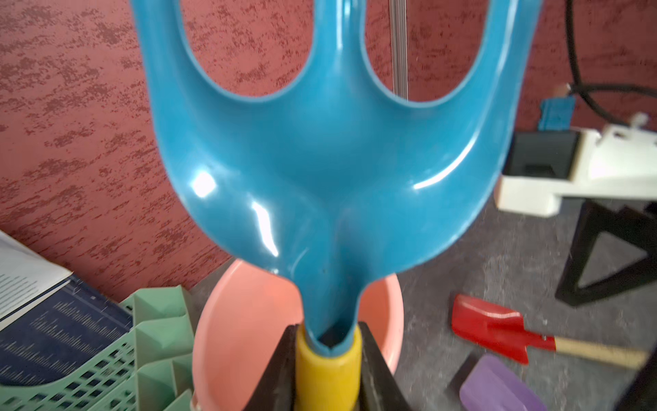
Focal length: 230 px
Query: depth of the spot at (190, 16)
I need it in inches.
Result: 15.2 inches
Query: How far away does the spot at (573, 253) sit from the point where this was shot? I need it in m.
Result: 0.181 meters
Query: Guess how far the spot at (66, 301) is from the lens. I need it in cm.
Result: 34.9 centimeters
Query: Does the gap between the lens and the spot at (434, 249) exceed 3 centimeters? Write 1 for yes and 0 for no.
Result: 1
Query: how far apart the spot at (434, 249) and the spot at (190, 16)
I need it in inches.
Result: 20.1 inches
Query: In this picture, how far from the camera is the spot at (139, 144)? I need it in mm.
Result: 401 millimeters
